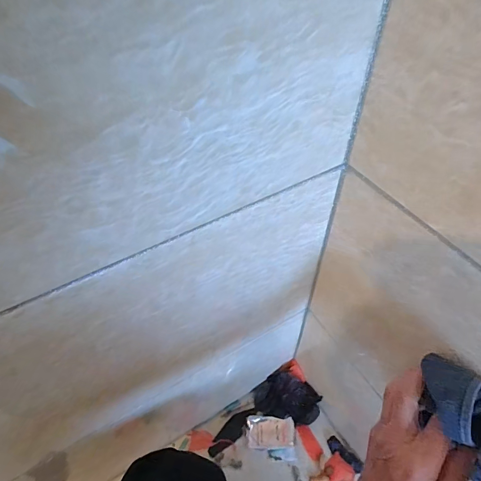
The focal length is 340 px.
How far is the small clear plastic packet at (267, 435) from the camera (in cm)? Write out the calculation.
Edges: (246, 438), (295, 438)
True size: about 10.1 cm
Size in pixels = 295 - 246 = 49 px
Distance from the camera = focal length * true size / size in pixels = 340 * 10.1 / 49 = 70.1 cm
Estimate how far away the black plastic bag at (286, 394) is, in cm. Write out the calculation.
Edges: (252, 391), (319, 413)
True size: about 15.2 cm
Size in pixels = sqrt((319 - 252)^2 + (413 - 391)^2) = 71 px
Distance from the camera = focal length * true size / size in pixels = 340 * 15.2 / 71 = 72.8 cm
